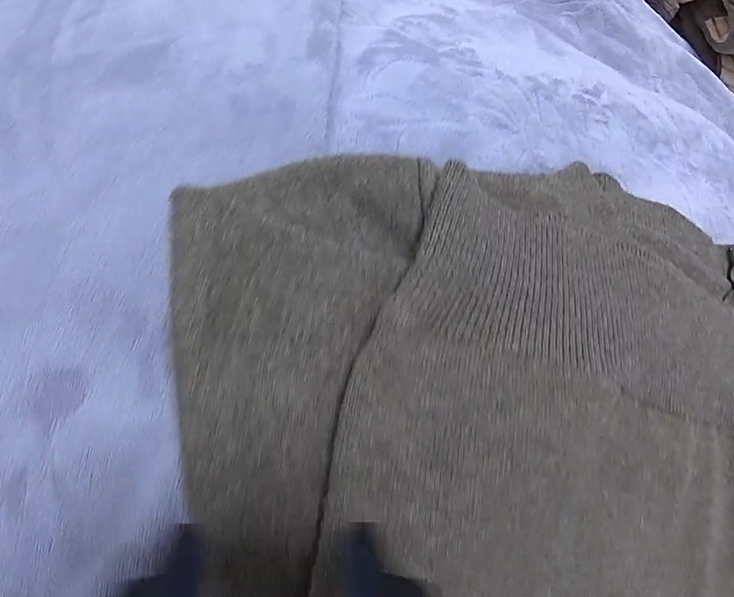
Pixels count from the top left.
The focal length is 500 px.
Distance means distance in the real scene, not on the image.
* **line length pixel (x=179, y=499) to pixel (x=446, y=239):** 0.137 m
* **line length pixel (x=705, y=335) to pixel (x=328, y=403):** 0.226 m
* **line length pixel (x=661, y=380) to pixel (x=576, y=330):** 0.063 m
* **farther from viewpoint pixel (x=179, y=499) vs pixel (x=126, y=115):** Pixel (x=126, y=115)
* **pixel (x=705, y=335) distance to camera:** 0.244 m
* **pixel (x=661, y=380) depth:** 0.218 m
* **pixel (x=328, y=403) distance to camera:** 0.160 m
